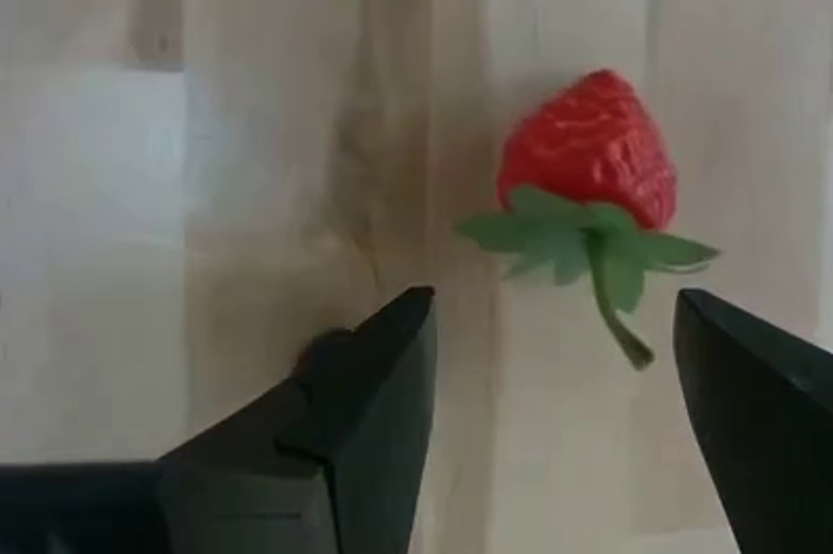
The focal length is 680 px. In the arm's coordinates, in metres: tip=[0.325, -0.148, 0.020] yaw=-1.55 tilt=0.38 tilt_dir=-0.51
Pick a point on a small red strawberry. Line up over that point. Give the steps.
Small red strawberry: pixel (590, 153)
Going straight down, the gripper lands at: (530, 289)
Gap right in the image: about 0.004 m
Gap up in the image: about 0.027 m
Image right, in the arm's axes = (cos(yaw), sin(yaw)) = (cos(-1.55), sin(-1.55)) = (0.021, -1.000)
Image up, in the arm's axes = (-sin(yaw), cos(yaw)) = (1.000, 0.021)
Move = gap right * image right + gap up * image up = 0.004 * (0.021, -1.000) + 0.027 * (1.000, 0.021) = (0.027, -0.003) m
New position = tip + move = (0.325, -0.148) + (0.027, -0.003) = (0.352, -0.151) m
Distance to move = sqrt(0.027^2 + (-0.003)^2) = 0.027 m
Lined up to begin with (within 0.02 m)? 0.027 >= 0.02, so no
